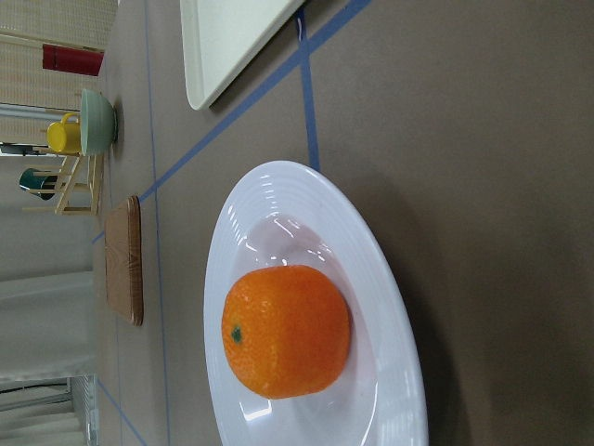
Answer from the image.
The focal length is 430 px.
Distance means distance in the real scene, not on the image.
Euclidean distance the spot at pixel (x=567, y=46) to the spot at pixel (x=105, y=137) = 34 in
depth at the spot at pixel (x=568, y=138) = 5 in
the spot at pixel (x=463, y=172) depth = 7 in
depth reading for the spot at pixel (x=444, y=22) = 7 in
the spot at pixel (x=339, y=308) z distance from camera = 9 in
depth at the spot at pixel (x=310, y=411) = 10 in
deeper object, the spot at pixel (x=567, y=46) vs the spot at pixel (x=105, y=137) = the spot at pixel (x=105, y=137)
the spot at pixel (x=310, y=411) ↔ the spot at pixel (x=339, y=308) distance = 3 in
